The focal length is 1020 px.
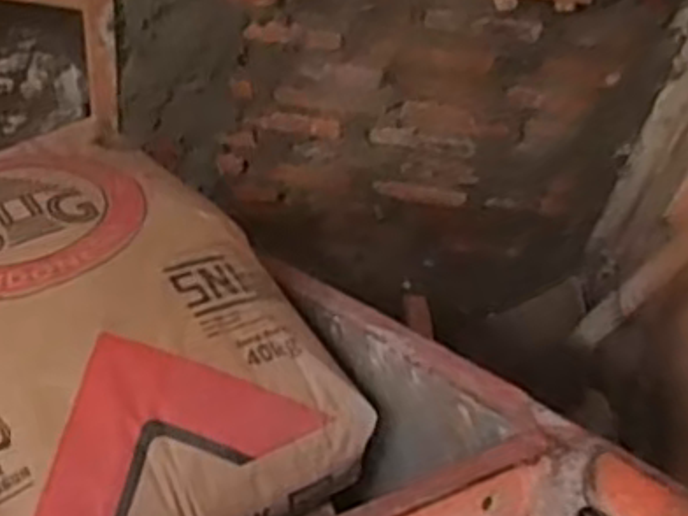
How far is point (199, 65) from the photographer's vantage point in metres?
1.527

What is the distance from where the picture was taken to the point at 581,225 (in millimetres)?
1729

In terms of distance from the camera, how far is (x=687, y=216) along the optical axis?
144.9cm

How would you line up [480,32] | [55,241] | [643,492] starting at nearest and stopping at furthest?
[643,492] → [55,241] → [480,32]

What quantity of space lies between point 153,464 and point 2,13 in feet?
4.974

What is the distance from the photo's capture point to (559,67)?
149.1 cm

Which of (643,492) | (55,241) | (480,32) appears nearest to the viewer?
(643,492)

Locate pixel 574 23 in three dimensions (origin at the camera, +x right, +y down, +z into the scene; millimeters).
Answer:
(319, -326, 1424)

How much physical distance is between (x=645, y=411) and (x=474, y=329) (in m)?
0.303

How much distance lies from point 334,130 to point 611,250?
20.06 inches

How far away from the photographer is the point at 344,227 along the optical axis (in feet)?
5.930

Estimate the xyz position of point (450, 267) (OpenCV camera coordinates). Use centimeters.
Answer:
(18.8, 1.5, 185.4)

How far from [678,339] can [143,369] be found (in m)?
0.912

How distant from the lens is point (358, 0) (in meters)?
1.403

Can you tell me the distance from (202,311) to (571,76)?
0.822 m

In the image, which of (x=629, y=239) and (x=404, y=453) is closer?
(x=404, y=453)

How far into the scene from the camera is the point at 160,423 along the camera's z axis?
0.821m

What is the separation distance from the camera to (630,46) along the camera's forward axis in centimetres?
144.5

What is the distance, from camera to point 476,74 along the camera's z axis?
1.512 metres

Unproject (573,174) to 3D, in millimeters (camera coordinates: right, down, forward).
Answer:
(362, -134, 1651)

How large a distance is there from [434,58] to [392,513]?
0.964m

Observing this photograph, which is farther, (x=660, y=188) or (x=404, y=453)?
(x=660, y=188)

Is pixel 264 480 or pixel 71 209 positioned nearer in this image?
pixel 264 480
